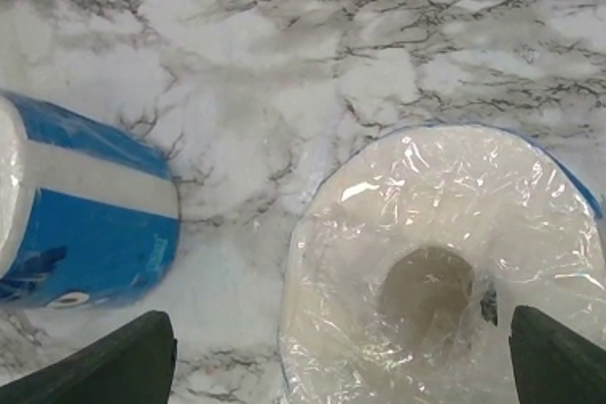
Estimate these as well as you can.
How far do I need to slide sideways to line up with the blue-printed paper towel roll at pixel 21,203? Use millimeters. 143 left
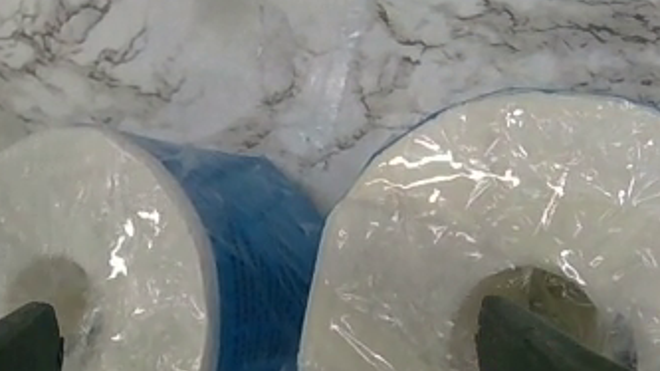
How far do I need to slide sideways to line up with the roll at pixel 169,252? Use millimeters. 27 left
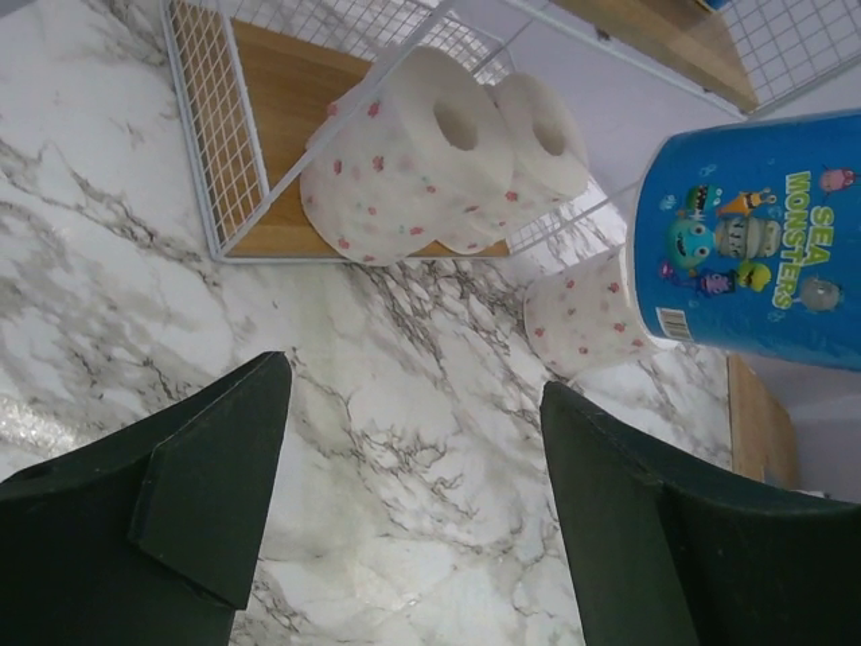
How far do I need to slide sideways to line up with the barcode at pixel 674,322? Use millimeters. 121 right
